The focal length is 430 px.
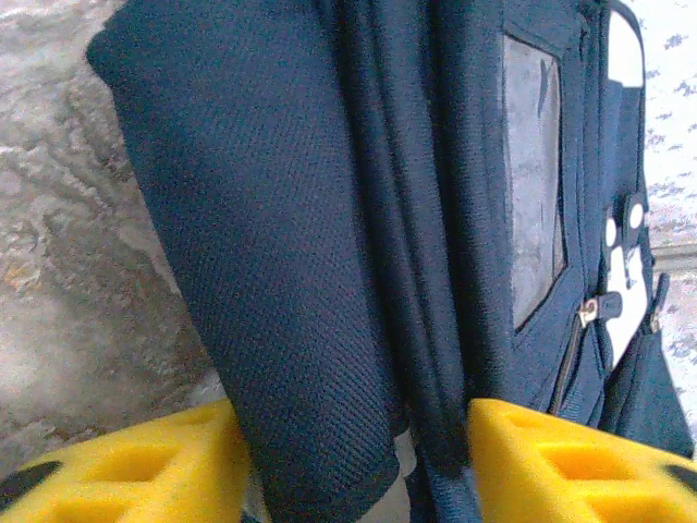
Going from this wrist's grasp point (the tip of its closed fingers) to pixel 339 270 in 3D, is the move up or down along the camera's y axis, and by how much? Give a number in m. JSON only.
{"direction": "up", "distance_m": 0.034}

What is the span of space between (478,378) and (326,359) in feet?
0.141

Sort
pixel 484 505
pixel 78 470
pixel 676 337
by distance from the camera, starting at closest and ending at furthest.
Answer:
pixel 78 470
pixel 484 505
pixel 676 337

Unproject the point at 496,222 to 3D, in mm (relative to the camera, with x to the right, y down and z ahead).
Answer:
(31, -8, 92)

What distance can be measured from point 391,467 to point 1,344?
78 millimetres

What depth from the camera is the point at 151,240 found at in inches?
4.08

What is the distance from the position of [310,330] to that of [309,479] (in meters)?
0.026

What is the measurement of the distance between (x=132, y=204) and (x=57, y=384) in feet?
0.138

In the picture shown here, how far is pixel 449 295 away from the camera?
0.091m

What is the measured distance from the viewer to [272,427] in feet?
0.234

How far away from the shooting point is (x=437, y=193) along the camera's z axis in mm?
87

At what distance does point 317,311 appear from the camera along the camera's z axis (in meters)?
0.071

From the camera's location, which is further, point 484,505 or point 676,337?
point 676,337

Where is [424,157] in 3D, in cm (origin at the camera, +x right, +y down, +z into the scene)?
(1.4, -2.0, 8.2)

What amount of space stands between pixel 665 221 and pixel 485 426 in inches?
24.29

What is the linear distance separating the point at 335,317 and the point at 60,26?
8.9cm

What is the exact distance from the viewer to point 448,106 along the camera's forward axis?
0.281 feet

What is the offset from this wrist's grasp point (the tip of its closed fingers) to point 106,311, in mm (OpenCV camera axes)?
(-57, -24, 2)

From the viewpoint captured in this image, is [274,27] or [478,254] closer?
[274,27]

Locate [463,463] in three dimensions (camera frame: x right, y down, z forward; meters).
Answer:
(0.025, 0.045, 0.096)

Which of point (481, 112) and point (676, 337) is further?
point (676, 337)

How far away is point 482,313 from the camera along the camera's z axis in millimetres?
93

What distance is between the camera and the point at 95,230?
95mm

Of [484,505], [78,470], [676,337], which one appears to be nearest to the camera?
[78,470]

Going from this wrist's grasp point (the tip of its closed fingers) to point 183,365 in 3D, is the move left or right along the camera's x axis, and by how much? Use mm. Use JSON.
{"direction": "left", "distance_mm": 44}

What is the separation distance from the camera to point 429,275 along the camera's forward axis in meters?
0.085

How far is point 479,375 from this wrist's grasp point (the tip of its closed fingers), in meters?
0.029
